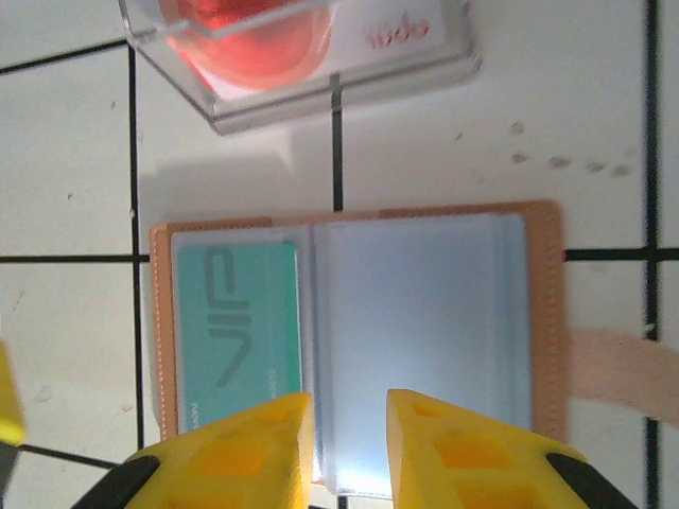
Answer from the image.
<question>How far and in which direction is the teal card from the gripper's fingertips? Give it as x, y, z in cm using camera axes x right, y up, z backward.</question>
<answer>(-4.2, 1.5, -7.2)</answer>
